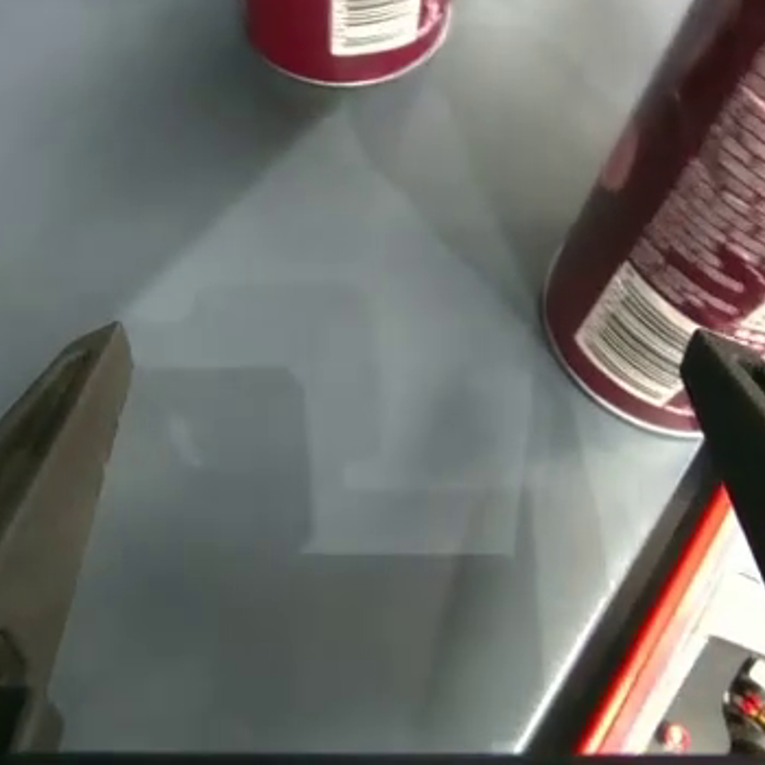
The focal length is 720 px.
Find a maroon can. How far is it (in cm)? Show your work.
Pixel: (346, 31)
Opposite edges: (250, 32), (444, 32)
Apparent size = 444 - 250 = 194 px
True size ~ 5.7 cm
Distance = focal length * true size / apparent size = 720 * 5.7 / 194 = 21.2 cm
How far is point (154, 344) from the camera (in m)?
0.17
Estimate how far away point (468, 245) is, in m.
0.18
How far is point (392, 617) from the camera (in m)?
0.15
